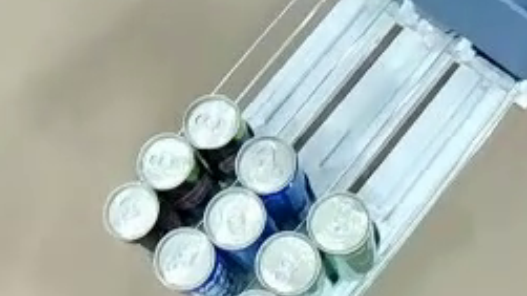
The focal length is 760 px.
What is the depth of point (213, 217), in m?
0.61
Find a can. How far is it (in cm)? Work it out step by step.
Pixel: (187, 263)
Edges: (177, 290), (216, 249)
Size in the image = √((216 - 177)² + (290 - 249)²) = 57 px
Actual size ≈ 4.6 cm
Distance = focal length · actual size / size in the image = 760 · 4.6 / 57 = 61.3 cm
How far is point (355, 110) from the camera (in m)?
0.77
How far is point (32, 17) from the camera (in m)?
0.89
